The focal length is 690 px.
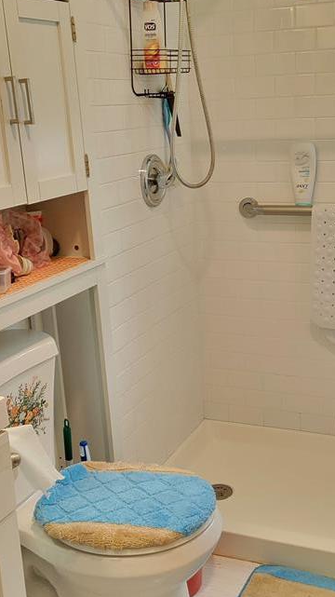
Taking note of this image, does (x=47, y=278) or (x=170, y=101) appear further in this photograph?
(x=170, y=101)

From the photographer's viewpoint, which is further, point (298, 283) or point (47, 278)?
point (298, 283)

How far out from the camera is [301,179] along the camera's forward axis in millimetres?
2635

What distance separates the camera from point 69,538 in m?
1.67

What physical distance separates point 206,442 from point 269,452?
28 centimetres

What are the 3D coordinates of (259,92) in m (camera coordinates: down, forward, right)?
(-0.81, 2.68, 0.36)

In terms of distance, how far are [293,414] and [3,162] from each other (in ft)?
5.87

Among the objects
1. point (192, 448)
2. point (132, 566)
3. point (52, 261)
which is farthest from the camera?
point (192, 448)

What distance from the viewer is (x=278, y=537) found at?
2.25 m

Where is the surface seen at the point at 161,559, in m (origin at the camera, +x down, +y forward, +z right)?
(0.61, 1.64, -0.01)

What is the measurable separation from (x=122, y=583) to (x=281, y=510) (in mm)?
1012

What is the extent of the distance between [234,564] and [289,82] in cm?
176

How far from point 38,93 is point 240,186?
122 cm

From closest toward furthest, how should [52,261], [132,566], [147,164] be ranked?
[132,566], [52,261], [147,164]

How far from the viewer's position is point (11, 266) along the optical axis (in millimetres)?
1756

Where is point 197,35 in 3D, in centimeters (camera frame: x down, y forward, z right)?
(-106, 273, 12)

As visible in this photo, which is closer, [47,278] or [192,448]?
[47,278]

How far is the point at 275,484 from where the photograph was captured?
2.68 metres

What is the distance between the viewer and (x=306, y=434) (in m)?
2.92

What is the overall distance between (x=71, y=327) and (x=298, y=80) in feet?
4.27

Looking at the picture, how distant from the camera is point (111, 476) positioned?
74.1 inches

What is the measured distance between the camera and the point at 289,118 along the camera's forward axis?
8.69 ft

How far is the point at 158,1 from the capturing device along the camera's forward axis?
2316 mm
